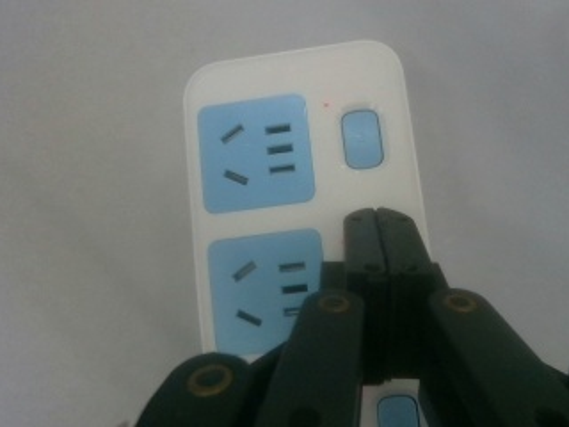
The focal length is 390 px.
Prompt: The length of the small blue oval switch seen at x=361, y=137 is what? Reply in plain English.
Response: A ruler laid along the small blue oval switch seen at x=361, y=137 would read about 1.8 centimeters.

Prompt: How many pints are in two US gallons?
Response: There are 16 US pints in two US gallons.

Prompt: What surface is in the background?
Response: A plain, pale grey surface.

Prompt: Range to the strip seen at x=303, y=178? Reply in plain English.
Response: From where the picture was taken, the strip seen at x=303, y=178 is about 11.6 centimeters away.

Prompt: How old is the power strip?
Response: Can't tell from a photo.

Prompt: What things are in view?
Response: A white power strip with blue socket panels and blue switches, and a dark gripper in front of it.

